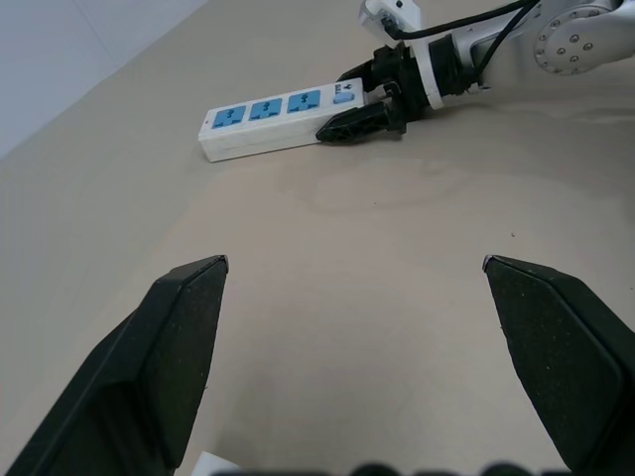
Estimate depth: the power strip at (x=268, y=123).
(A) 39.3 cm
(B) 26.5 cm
A
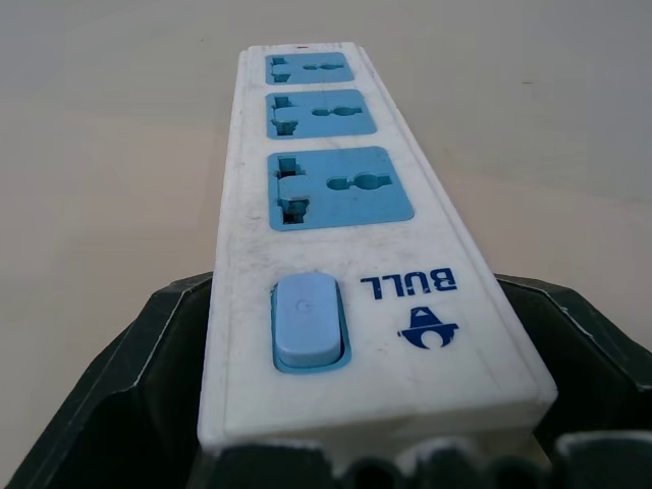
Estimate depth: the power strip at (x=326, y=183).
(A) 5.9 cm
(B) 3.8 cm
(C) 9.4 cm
C
